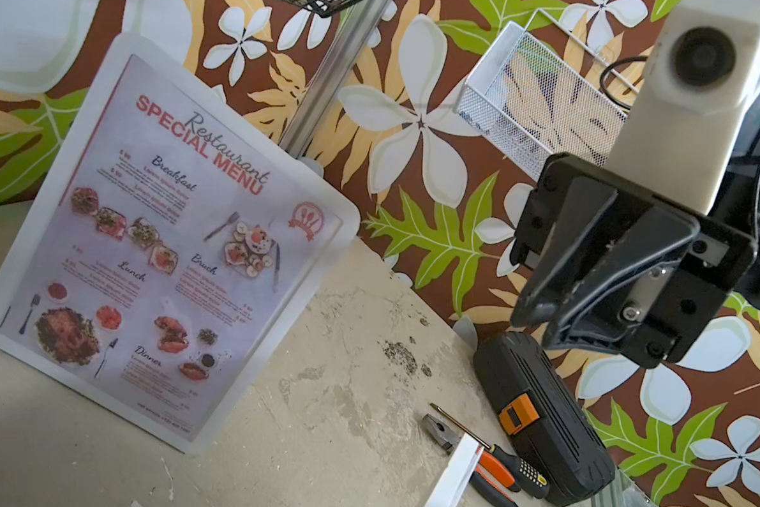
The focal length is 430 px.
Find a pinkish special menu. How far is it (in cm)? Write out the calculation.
Pixel: (180, 242)
Edge pixels: (77, 375), (239, 135)
Size in the image = √((239 - 77)² + (375 - 135)²) = 290 px
True size ≈ 19.8 cm
Distance = focal length × true size / size in the image = 430 × 19.8 / 290 = 29.4 cm
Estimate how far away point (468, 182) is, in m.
0.701
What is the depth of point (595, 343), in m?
0.196
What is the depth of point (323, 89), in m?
0.696
